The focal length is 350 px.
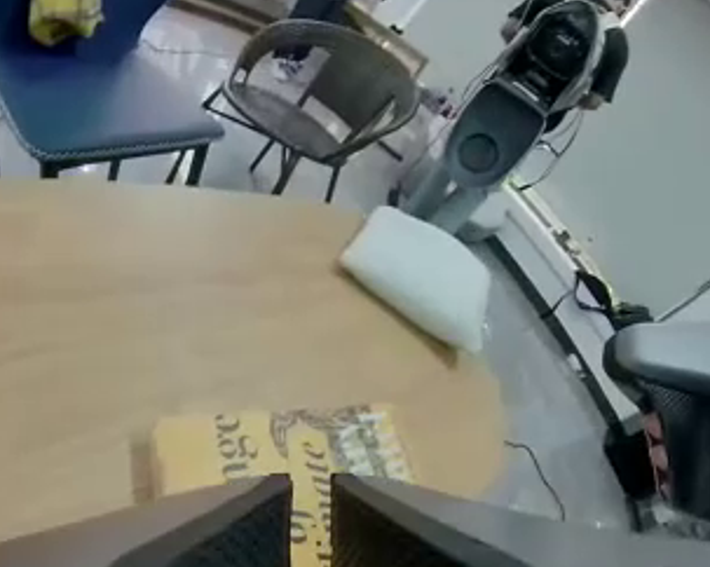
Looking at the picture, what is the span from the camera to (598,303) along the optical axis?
220.9 cm

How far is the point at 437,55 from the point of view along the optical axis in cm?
300.5

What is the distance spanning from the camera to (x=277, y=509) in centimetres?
9.1

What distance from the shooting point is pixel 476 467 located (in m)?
0.43

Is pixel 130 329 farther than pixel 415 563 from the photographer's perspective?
Yes

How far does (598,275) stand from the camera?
7.500ft

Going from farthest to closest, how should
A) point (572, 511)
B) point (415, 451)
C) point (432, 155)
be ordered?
point (432, 155), point (572, 511), point (415, 451)

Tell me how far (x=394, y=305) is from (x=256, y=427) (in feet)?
0.97

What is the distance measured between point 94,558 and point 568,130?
3128mm

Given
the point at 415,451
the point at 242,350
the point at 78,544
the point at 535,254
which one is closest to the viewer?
the point at 78,544

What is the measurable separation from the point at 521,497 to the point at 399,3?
409.8 cm

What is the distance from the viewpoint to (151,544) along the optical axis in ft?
0.19

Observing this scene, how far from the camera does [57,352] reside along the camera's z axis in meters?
0.21

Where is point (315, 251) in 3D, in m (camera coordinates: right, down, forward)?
(-0.055, -0.045, 0.491)

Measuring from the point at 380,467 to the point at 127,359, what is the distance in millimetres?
240

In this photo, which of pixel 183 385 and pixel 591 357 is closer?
pixel 183 385

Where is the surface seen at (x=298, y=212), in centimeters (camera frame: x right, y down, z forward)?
(-8.4, -11.0, 52.8)

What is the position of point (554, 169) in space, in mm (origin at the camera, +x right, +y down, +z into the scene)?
(1512, -859, 2503)

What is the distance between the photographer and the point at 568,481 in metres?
1.41

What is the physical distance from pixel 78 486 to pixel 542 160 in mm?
3084

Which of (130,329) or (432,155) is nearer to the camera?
(130,329)

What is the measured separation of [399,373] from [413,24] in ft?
12.64

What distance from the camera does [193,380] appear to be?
10.88 inches
